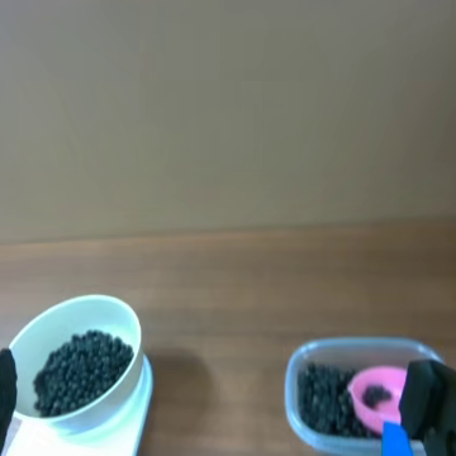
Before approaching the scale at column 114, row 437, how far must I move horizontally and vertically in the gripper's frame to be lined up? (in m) 0.116 meters to the left, 0.336 meters down.
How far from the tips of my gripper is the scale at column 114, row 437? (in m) About 0.433 meters.
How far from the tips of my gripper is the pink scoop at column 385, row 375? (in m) About 0.413 meters.
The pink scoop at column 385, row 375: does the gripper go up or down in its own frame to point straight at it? Down.
